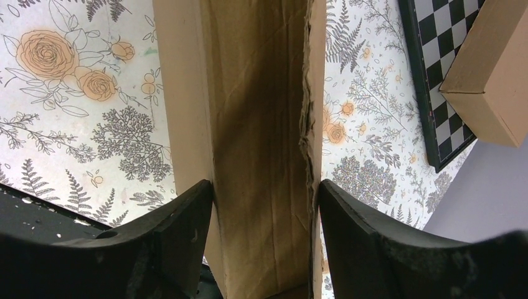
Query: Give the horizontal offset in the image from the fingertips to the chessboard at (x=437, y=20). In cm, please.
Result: 25.4 cm right
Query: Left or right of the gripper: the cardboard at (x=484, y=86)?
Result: right
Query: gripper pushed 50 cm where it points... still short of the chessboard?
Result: no
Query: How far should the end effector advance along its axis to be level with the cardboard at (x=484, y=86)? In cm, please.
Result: 23.5 cm
